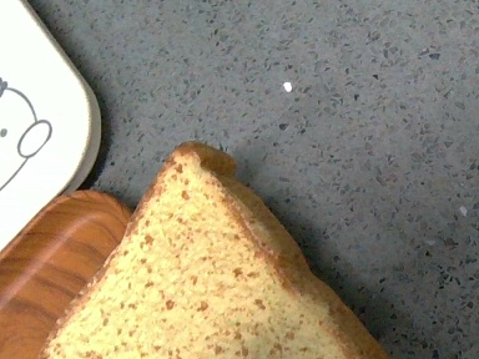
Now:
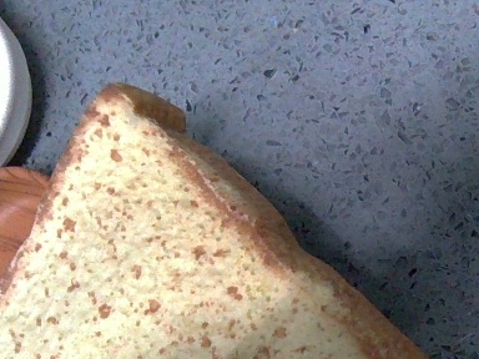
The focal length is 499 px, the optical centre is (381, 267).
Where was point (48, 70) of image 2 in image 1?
[113, 114]
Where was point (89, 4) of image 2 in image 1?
[147, 65]
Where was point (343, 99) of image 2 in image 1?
[337, 149]
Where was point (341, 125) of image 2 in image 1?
[335, 168]
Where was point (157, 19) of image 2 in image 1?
[199, 79]
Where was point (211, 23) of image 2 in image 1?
[240, 85]
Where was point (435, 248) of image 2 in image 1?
[400, 263]
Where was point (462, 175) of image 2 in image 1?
[421, 210]
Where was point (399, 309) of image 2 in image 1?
[372, 307]
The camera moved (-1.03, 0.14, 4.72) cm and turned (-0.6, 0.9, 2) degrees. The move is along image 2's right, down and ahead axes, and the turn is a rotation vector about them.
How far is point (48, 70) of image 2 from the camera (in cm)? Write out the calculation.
In image 1: (113, 114)
Lens distortion: too large to triangulate
Estimated depth ≈ 16.7 cm
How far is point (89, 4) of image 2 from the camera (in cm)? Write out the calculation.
In image 1: (147, 65)
Lens distortion: small
Corrected for the turn = (147, 65) rotated by (0.6, -0.9, -2) degrees = (129, 66)
Disparity in y = 66 - 4 = 62 px
Pixels from centre = 66 - 267 = -201 px
Depth = (focal length × move down - pixels from centre × move ahead) / disparity = (499 × 0.14 - (-201) × 4.72) / 62 = (69.86 - (-948.72)) / 62 = 1018.58 / 62 = 16.4 cm
